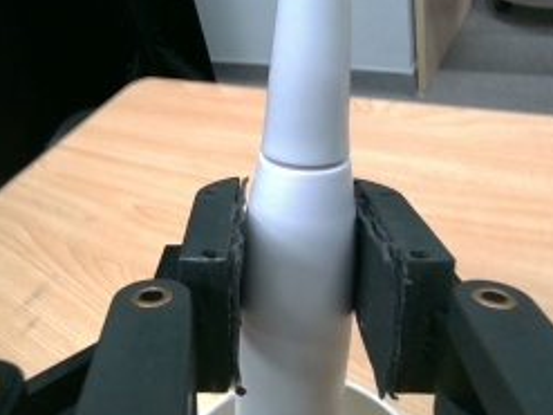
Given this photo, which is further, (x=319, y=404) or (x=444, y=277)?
(x=319, y=404)

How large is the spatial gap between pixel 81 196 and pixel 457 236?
0.301m

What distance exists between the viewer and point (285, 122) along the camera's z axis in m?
0.083

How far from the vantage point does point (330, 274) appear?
3.53 inches

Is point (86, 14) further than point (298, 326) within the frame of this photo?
Yes

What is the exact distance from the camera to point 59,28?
1012 millimetres

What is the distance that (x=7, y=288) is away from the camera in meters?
0.348

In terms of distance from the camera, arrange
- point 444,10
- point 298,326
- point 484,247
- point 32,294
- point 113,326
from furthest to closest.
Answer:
point 444,10 → point 32,294 → point 484,247 → point 298,326 → point 113,326

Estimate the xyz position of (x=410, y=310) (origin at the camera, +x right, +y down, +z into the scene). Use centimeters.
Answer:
(2.0, 1.6, 7.6)

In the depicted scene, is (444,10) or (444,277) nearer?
(444,277)

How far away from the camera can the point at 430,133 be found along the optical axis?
379 mm

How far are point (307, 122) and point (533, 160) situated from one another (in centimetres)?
30.7

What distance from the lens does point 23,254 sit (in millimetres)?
371

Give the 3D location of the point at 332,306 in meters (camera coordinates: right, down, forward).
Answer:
(0.010, 0.018, 0.092)

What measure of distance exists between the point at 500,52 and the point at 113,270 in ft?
5.028

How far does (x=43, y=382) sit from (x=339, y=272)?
51 millimetres

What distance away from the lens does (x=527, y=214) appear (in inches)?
11.97

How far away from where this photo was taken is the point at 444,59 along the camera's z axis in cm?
157.0

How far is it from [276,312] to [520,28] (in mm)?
1825

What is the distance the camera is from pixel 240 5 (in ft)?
4.958

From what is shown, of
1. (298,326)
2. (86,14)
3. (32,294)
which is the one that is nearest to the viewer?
(298,326)

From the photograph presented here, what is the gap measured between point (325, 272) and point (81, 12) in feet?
3.782

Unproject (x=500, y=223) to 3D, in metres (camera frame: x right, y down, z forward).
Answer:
(0.136, 0.009, 0.303)
